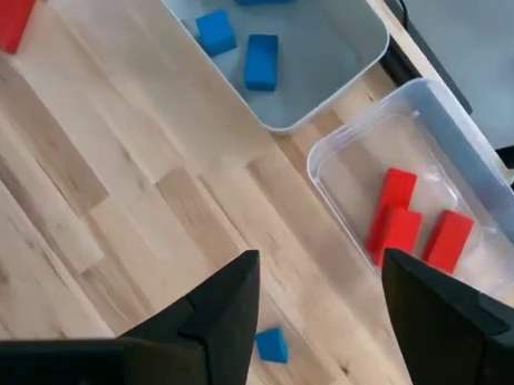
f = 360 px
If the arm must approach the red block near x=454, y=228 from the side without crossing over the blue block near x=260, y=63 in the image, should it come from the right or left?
right
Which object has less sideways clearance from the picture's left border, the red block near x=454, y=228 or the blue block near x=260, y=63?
the blue block
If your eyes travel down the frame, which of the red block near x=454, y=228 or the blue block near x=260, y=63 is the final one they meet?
the red block
